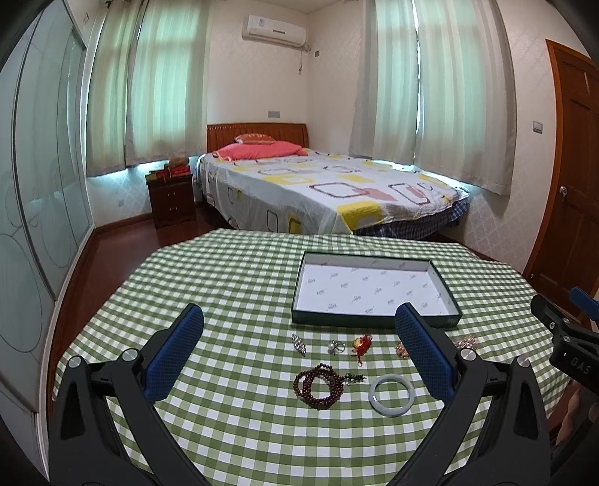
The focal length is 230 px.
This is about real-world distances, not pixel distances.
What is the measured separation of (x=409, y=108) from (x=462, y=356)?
7.105 ft

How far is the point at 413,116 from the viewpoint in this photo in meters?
1.642

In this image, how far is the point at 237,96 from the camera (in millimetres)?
2270

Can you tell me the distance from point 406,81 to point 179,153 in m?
2.332

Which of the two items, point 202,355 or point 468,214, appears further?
point 468,214

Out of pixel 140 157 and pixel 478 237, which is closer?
pixel 478 237

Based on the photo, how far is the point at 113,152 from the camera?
1.576 meters

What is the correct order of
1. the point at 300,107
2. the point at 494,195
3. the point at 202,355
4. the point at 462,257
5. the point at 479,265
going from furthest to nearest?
1. the point at 300,107
2. the point at 494,195
3. the point at 462,257
4. the point at 479,265
5. the point at 202,355

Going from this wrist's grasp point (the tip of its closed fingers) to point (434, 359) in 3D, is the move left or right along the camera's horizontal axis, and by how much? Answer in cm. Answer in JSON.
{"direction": "right", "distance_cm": 5.2}

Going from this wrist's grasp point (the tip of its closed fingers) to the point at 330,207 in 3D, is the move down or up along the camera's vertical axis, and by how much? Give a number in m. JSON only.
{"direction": "up", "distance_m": 0.151}

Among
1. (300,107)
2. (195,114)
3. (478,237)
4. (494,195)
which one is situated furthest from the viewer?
(300,107)

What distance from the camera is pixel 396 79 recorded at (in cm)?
158.5

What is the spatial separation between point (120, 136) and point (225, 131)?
1199 mm

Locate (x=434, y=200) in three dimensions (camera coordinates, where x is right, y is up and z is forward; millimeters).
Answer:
(817, 246, 1217)

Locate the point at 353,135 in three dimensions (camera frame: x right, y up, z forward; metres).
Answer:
(0.577, 1.142, 2.267)

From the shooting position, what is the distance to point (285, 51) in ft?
7.471

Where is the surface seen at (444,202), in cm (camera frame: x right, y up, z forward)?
(93.8, 25.5, 127.0)

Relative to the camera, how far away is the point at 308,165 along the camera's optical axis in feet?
5.566

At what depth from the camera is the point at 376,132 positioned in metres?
1.965

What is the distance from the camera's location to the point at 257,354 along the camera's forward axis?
0.329 m

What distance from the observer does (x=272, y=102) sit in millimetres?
2563

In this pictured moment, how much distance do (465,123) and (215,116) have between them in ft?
8.171

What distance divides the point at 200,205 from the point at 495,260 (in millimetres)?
2978

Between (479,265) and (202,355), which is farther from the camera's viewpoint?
(479,265)

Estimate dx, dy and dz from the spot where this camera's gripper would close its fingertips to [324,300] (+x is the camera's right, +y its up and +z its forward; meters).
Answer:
(0.049, -0.083, 0.321)

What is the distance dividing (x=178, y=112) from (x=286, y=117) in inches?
55.71

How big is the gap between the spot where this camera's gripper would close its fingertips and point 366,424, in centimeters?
23.7
